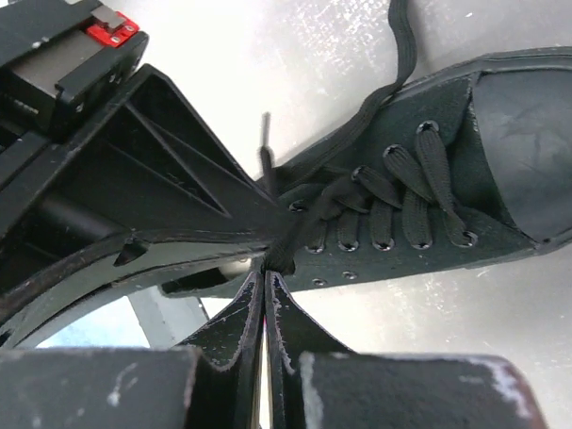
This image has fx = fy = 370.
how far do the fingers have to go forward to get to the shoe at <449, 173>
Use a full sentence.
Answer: Counting only the direction the gripper points, the shoe at <449, 173> is ahead of the jaw tips by 2.8 centimetres.
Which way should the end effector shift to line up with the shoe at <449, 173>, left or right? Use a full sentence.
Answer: With respect to the fingers, the shoe at <449, 173> is located on the right.
